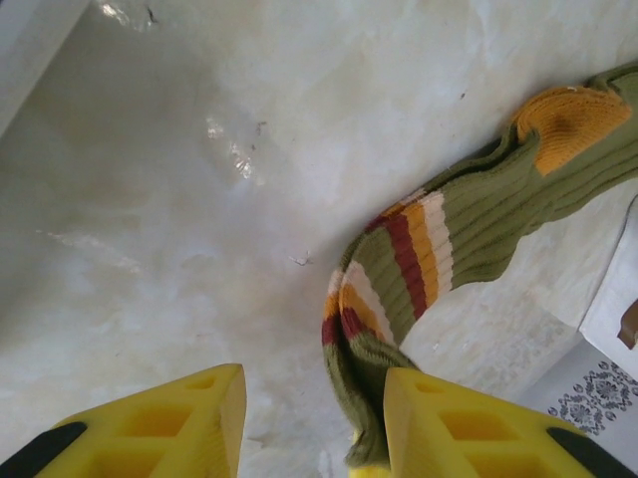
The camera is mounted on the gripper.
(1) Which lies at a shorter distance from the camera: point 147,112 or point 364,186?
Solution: Point 147,112
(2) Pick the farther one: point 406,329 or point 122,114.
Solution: Point 406,329
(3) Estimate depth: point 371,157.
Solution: 13.5 cm
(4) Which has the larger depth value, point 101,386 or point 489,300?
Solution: Point 489,300
